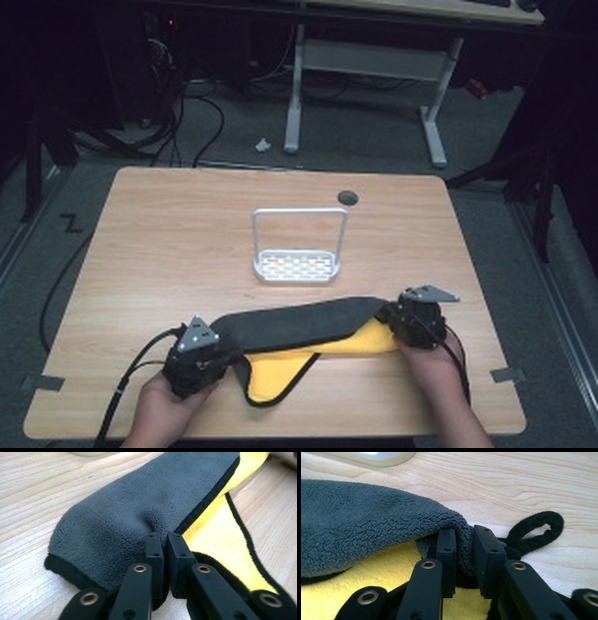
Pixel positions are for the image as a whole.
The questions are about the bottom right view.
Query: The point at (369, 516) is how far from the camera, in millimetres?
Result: 105 mm
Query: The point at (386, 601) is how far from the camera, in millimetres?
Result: 59 mm
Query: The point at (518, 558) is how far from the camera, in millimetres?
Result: 101 mm
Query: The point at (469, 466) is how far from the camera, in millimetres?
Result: 169 mm
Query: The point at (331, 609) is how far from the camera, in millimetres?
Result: 108 mm
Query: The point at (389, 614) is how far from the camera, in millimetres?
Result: 62 mm
